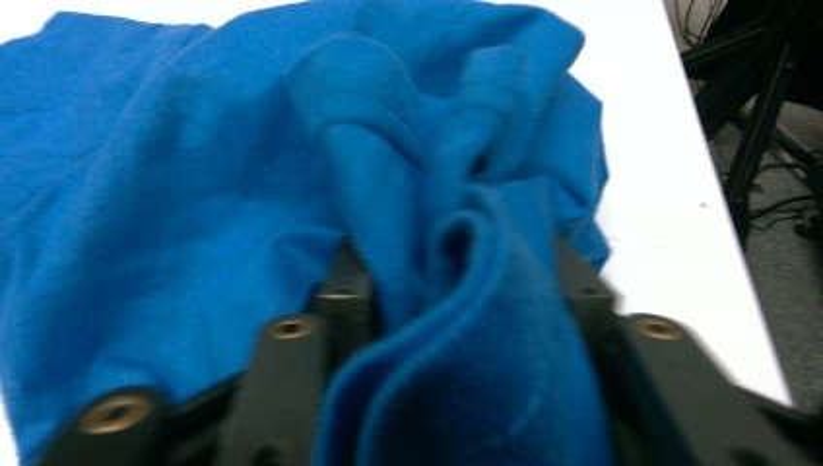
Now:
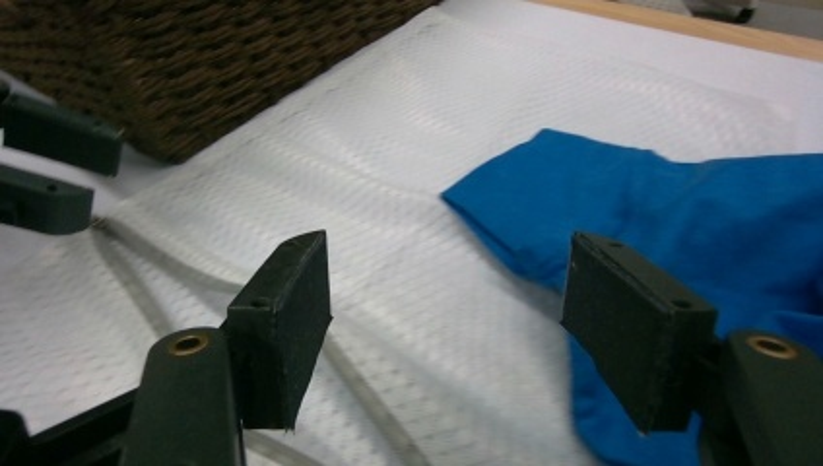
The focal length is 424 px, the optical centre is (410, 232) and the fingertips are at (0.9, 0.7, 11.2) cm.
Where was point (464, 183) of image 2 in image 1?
out of view
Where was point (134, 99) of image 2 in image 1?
out of view
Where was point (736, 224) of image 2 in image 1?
[236, 108]
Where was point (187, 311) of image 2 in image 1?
out of view
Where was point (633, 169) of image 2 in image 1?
[161, 52]
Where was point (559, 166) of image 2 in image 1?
[68, 64]
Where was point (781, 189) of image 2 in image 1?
[285, 50]
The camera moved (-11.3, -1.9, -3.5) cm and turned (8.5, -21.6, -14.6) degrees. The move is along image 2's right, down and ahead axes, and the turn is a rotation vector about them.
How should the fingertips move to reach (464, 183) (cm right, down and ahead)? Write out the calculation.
Same point in image 1: out of view, so can't triangulate
Depth ≈ 21.5 cm
Right of the camera = (x − centre x) × depth / focal length = (464 − 410) × 21.5 / 424 = 2.7 cm
Down from the camera = (y − centre y) × depth / focal length = (183 − 232) × 21.5 / 424 = -2.5 cm
Offset = (right, down, depth) − fingertips = (2.7, -2.5, 21.5) − (0.9, 0.7, 11.2) = (1.8, -3.2, 10.3) cm
Between the fingers? no
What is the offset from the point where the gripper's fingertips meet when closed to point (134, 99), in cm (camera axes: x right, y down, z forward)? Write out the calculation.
Same point in image 1: out of view, so can't triangulate
Depth ≈ 22.2 cm
Right of the camera ≈ -14.6 cm
Down from the camera ≈ -7.0 cm
Offset = (right, down, depth) − fingertips = (-14.6, -7.0, 22.2) − (0.9, 0.7, 11.2) = (-15.5, -7.7, 11.0) cm
Between the fingers? no
